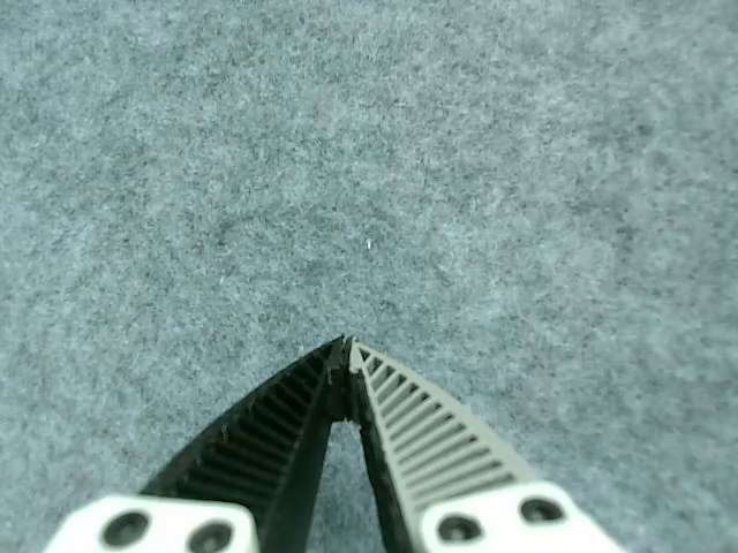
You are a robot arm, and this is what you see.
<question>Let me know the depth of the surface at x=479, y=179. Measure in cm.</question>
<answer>About 14.6 cm.</answer>
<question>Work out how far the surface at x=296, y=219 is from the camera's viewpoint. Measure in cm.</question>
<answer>About 15.7 cm.</answer>
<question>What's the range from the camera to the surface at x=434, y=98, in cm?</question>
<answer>About 15.4 cm.</answer>
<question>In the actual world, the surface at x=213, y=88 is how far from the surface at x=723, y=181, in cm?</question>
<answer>About 15.2 cm.</answer>
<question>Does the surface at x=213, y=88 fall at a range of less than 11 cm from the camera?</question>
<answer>No.</answer>
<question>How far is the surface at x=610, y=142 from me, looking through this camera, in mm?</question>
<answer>About 139 mm.</answer>
